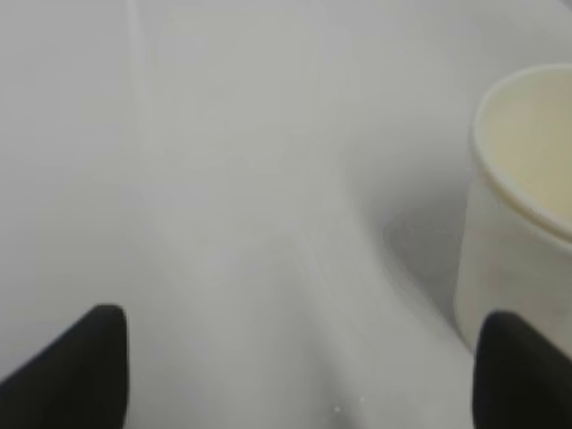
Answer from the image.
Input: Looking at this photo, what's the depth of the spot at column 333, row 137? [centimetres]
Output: ~30.0 centimeters
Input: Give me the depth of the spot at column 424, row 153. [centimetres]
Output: ~29.3 centimeters
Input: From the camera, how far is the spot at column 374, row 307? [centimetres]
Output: ~23.7 centimeters
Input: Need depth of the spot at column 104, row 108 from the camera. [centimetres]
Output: ~31.6 centimeters
